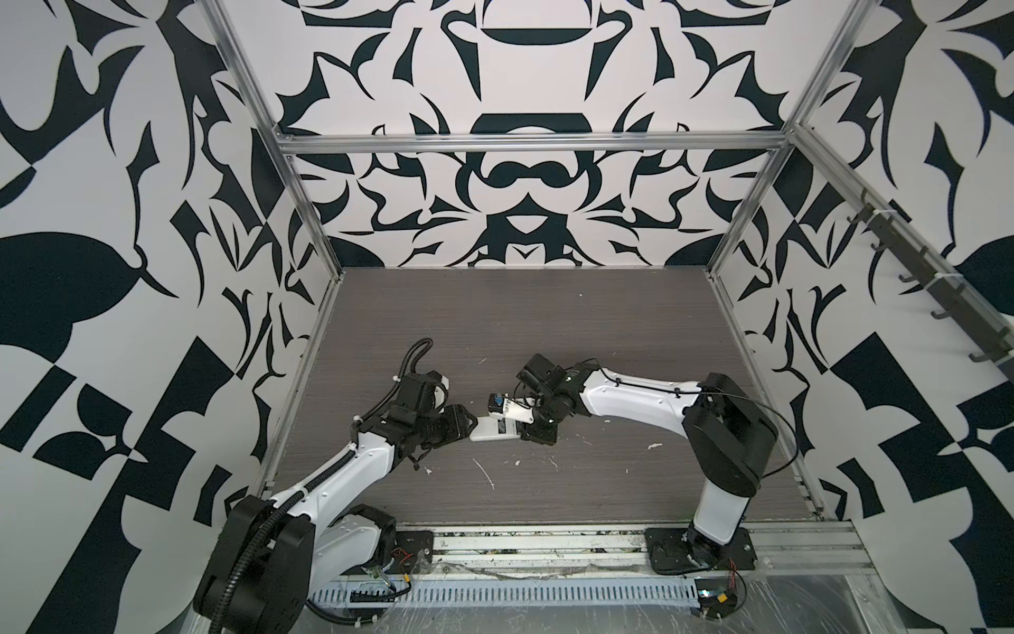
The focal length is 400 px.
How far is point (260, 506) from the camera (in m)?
0.434
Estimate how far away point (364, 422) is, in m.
0.629
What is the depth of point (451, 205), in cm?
110.4
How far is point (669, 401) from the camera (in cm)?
52.5
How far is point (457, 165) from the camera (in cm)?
101.1
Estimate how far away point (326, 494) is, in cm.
47.8
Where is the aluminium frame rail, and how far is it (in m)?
(543, 143), 0.935 m
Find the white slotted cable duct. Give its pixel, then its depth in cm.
(662, 590), 72.3 cm
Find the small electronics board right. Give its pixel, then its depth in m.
(718, 598), 0.717 m
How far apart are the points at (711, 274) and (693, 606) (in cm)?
89.3
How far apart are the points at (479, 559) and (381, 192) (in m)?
0.892
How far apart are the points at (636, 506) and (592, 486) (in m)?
0.093
